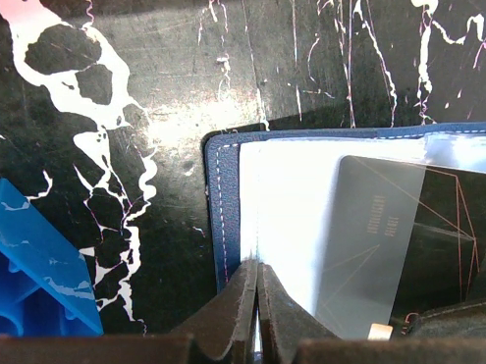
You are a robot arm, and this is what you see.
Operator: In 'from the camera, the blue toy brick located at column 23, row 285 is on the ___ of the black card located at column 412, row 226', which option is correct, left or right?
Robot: left
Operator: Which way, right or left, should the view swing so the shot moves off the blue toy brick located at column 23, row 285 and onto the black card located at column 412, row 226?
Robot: right
